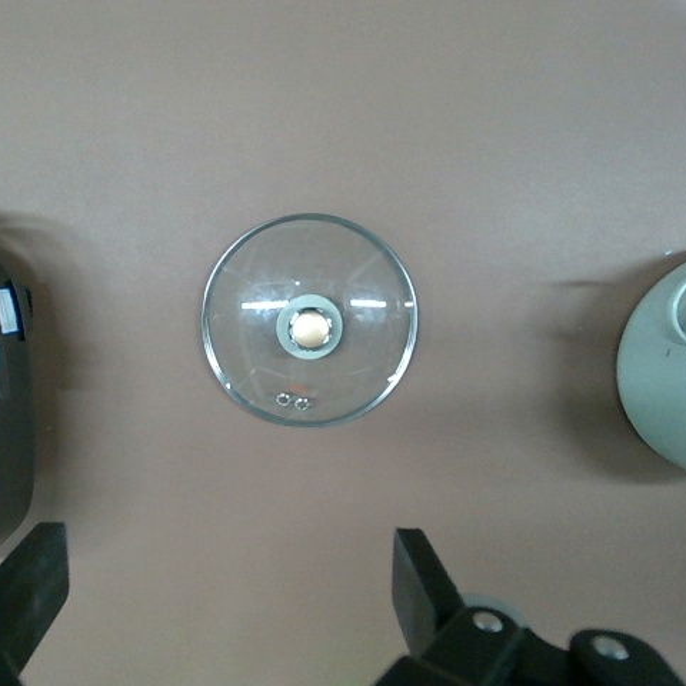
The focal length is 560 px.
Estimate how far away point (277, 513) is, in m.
0.659
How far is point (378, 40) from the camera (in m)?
0.583
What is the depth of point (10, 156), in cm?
61.4
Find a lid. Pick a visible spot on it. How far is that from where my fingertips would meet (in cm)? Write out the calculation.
Where the fingertips would meet: pixel (231, 558), depth ≈ 16.4 cm
Lid: pixel (310, 303), depth ≈ 58.4 cm
Ahead = object depth - fingertip depth = 58.4 - 16.4 = 42.0 cm
Right of the fingertips ≈ 5.7 cm
Down from the fingertips ≈ -11.0 cm
Distance = sqrt(ahead^2 + right^2 + down^2) = sqrt(42.0^2 + 5.7^2 + (-11.0)^2) = 43.8 cm
